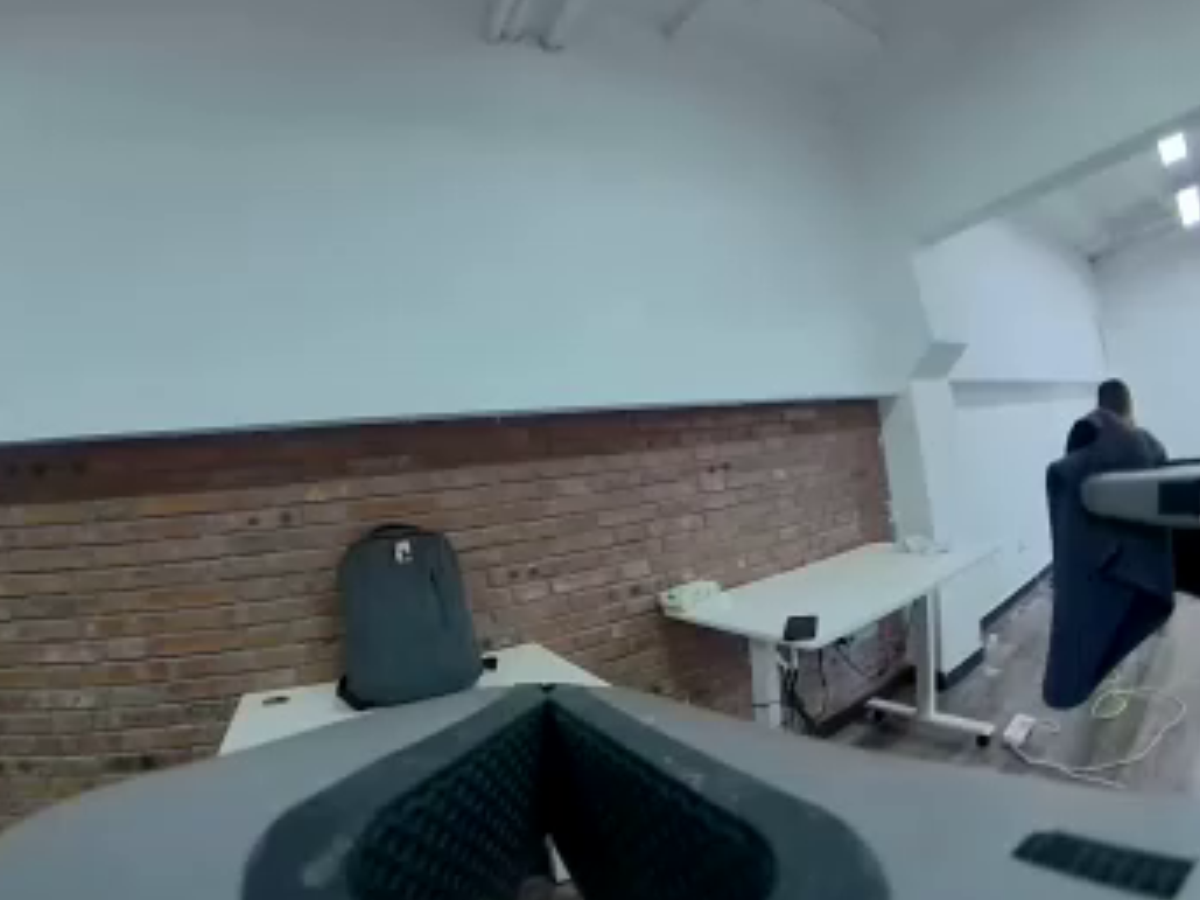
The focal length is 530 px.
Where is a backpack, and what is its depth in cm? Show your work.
Location: (407, 625)
Edges: (344, 616), (470, 616)
Apparent span = 470 - 344 = 126 px
Physical span ≈ 28.2 cm
Depth = focal length * physical span / apparent span = 530 * 28.2 / 126 = 118.6 cm
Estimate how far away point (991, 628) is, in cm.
221.4
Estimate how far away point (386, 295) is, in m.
1.28
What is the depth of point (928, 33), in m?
1.77
